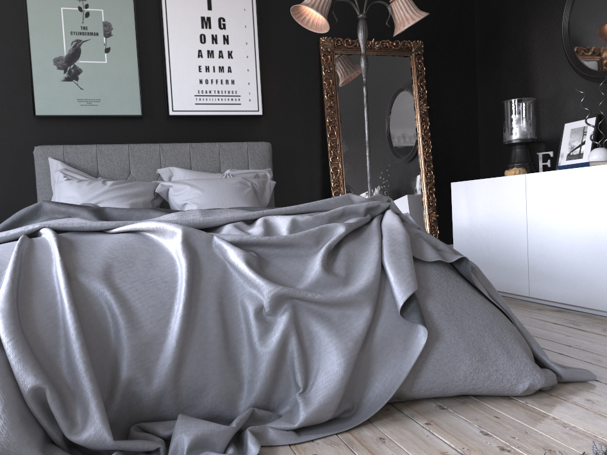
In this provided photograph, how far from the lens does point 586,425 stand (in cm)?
176

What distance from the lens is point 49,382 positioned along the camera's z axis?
1.57 metres

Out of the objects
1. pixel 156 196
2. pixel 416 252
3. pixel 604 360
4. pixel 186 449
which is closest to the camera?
pixel 186 449

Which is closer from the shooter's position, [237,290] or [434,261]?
[237,290]

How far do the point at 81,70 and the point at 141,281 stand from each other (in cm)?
302

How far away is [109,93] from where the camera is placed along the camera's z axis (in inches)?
173

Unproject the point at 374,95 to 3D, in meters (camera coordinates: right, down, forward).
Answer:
(0.63, -1.16, 5.04)

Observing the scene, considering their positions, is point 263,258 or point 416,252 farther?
point 416,252

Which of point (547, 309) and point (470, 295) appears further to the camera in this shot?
point (547, 309)

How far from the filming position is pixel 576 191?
3433 mm

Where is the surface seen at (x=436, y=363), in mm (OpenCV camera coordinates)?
(472, 480, 2001)

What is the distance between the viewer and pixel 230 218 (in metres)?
2.29

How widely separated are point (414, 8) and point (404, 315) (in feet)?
10.3

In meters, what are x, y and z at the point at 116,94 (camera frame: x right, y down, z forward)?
(-1.44, -1.02, 4.41)

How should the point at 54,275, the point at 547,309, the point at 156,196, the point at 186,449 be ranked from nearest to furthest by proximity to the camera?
1. the point at 186,449
2. the point at 54,275
3. the point at 547,309
4. the point at 156,196

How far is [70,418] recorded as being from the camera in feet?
5.17

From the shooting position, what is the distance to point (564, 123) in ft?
14.3

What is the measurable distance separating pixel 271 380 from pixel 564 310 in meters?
2.47

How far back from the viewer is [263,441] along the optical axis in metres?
1.73

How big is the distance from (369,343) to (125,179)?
9.60 ft

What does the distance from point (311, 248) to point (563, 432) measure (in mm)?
1021

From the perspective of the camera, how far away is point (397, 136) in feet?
16.6

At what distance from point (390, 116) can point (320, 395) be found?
366 centimetres
